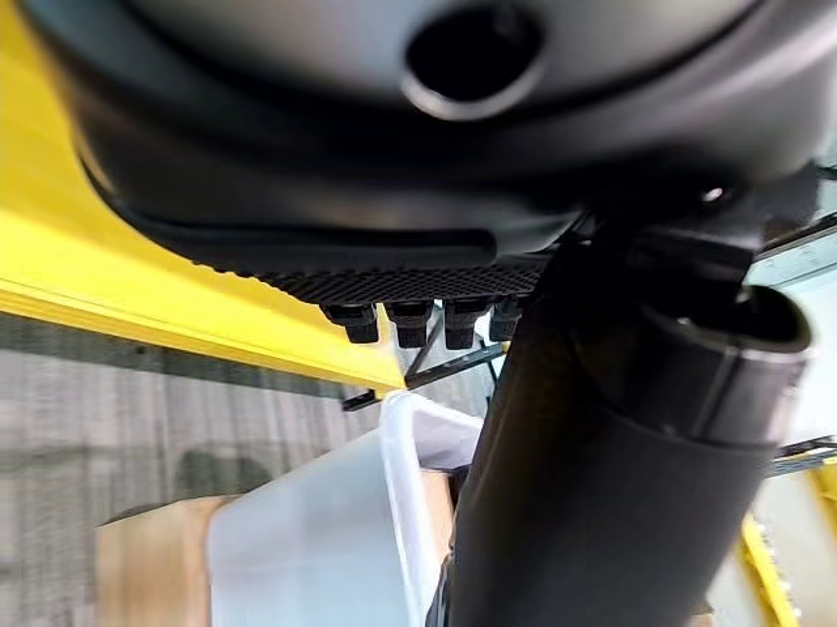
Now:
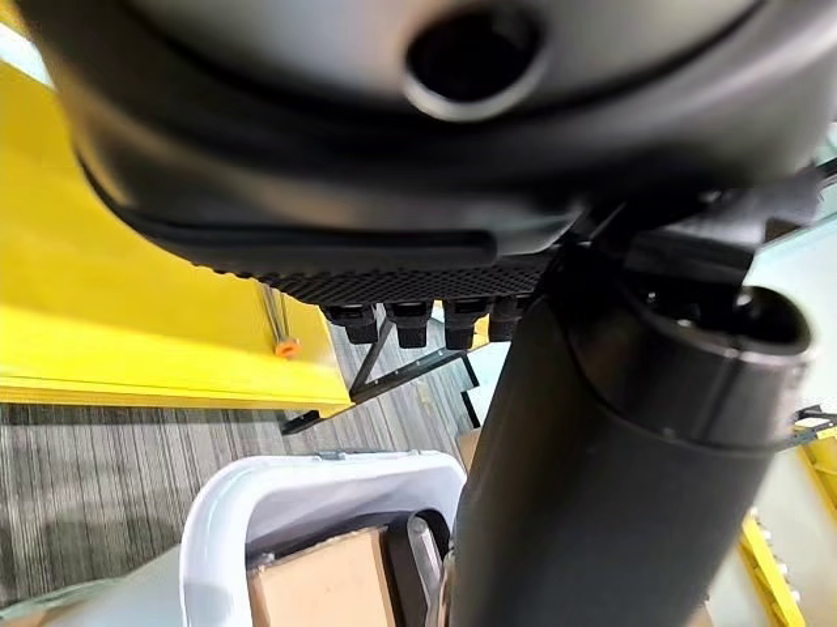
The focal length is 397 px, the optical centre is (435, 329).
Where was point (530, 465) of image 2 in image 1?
on the gripper
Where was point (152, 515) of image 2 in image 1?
[254, 458]
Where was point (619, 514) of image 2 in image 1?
on the gripper
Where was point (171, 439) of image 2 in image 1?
[266, 401]
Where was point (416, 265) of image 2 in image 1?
on the gripper
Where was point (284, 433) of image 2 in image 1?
[344, 409]
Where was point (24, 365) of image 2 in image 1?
[206, 321]
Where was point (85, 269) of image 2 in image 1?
hidden
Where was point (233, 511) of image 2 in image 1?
[407, 407]
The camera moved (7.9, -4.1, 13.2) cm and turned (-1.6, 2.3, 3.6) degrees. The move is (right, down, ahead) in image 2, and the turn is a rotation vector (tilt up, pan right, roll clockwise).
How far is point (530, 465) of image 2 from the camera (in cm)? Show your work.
Same point in image 1: it moves with the camera, so can't triangulate
Depth ≈ 6.7 cm
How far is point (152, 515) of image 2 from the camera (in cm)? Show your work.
Same point in image 1: (254, 458)
Lens distortion: small
With the camera's turn undone = (254, 458) rotated by (1.6, -2.3, -3.6) degrees = (244, 460)
Shift in x = 244 - 152 = 92 px
Pixels from centre = 244 - 435 = -191 px
Depth = (focal length · move right - pixels from centre · move ahead) / shift = (397 · 7.9 - (-191) · 13.2) / 92 = (3136.3 - (-2521.2)) / 92 = 5657.5 / 92 = 61.5 cm
